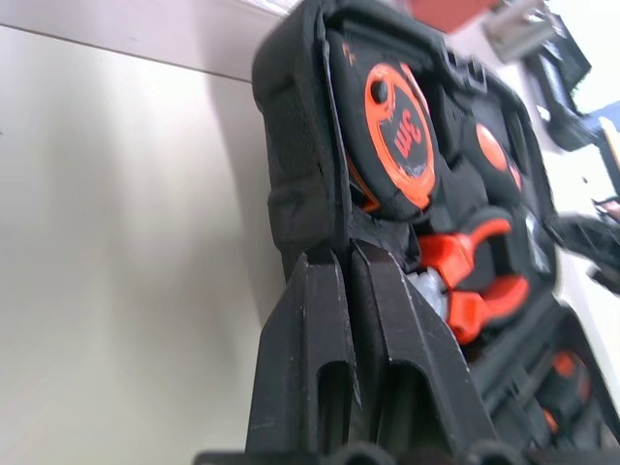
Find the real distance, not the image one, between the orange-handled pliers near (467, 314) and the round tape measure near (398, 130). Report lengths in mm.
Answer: 73 mm.
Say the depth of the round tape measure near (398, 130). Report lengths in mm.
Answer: 127 mm.
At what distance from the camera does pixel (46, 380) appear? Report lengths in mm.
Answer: 86 mm.
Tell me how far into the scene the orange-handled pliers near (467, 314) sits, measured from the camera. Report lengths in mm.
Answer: 142 mm.
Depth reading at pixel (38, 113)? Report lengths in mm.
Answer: 101 mm.
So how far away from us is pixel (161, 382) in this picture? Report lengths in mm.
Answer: 101 mm.
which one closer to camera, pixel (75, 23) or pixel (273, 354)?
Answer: Pixel (273, 354).
